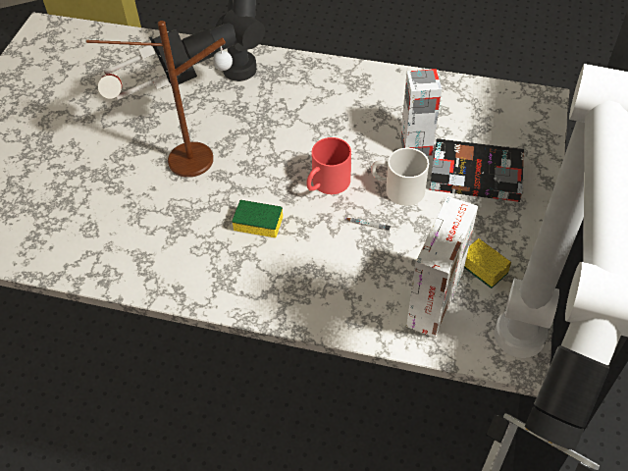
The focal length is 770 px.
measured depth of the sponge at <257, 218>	1.62 metres
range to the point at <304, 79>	1.93 metres
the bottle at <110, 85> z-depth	1.63 metres
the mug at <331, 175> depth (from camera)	1.65 metres
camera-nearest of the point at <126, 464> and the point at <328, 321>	the point at <328, 321>
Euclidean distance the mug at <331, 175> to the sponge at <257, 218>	0.18 metres
